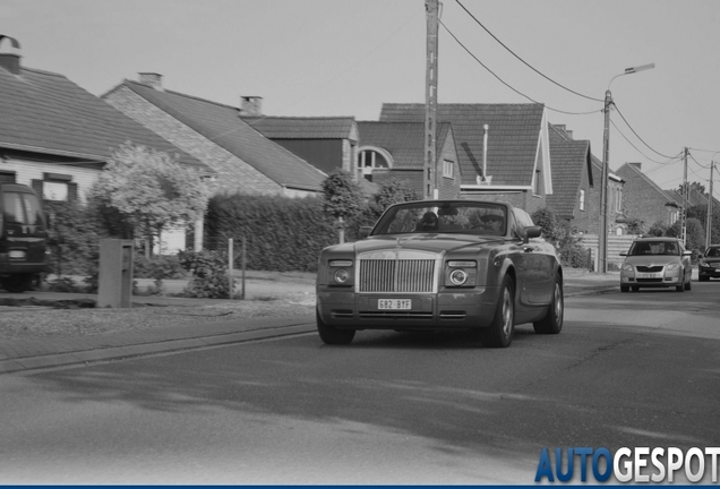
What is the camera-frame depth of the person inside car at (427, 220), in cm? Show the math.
Opposite edges: (417, 223), (438, 223)
True size across the line of sight ≈ 25.9 cm
Size in the image = 438 − 417 = 21 px
Focal length ≈ 1100 px
Distance from the camera = focal length × true size ÷ size in the image = 1100 × 25.9 ÷ 21 = 1356.7 cm
